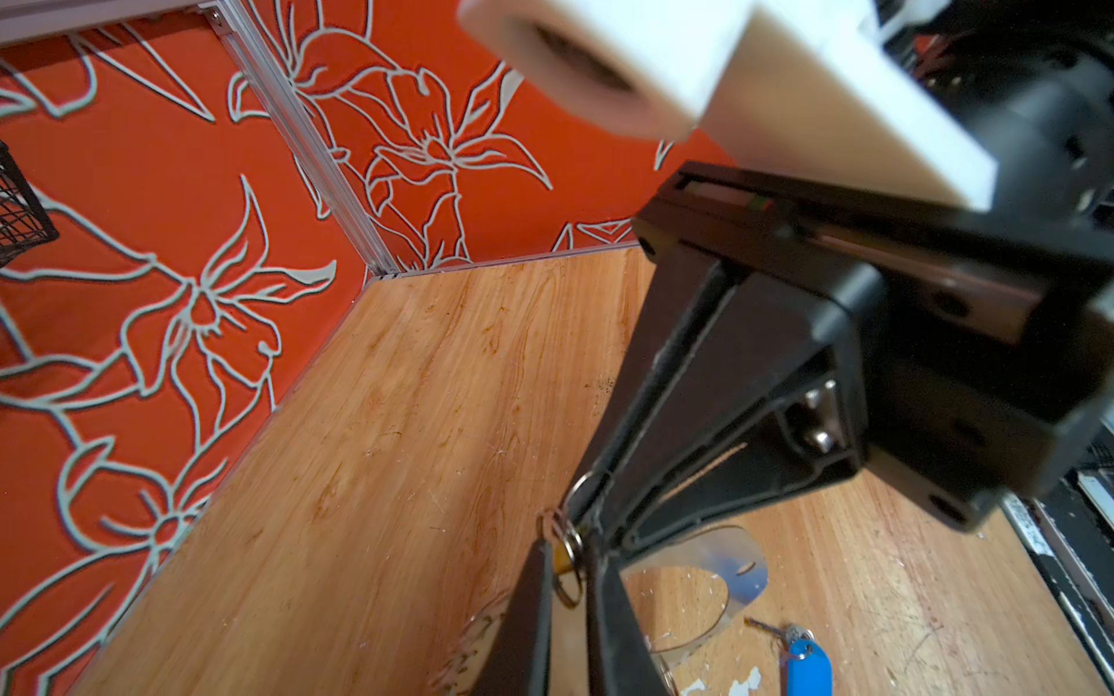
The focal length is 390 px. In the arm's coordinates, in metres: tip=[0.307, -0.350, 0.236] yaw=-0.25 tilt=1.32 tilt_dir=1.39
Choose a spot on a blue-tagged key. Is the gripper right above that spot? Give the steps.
Blue-tagged key: at (806, 660)
Where the gripper would land: (562, 560)
Gap right in the image: about 0.087 m
Gap up in the image: about 0.013 m, ignoring height (the point only appears below the landing spot because of the viewpoint)
Image right, in the arm's axes = (cos(yaw), sin(yaw)) = (cos(-0.25), sin(-0.25)) = (0.969, -0.247)
Image up, in the arm's axes = (-sin(yaw), cos(yaw)) = (0.247, 0.969)
Move = gap right * image right + gap up * image up = 0.087 * (0.969, -0.247) + 0.013 * (0.247, 0.969) = (0.088, -0.009) m
Goal = tip + move = (0.307, -0.350) + (0.088, -0.009) = (0.395, -0.359) m
Distance to move = sqrt(0.088^2 + (-0.009)^2) = 0.088 m
Lined up (within 0.02 m)? 0.088 >= 0.02, so no
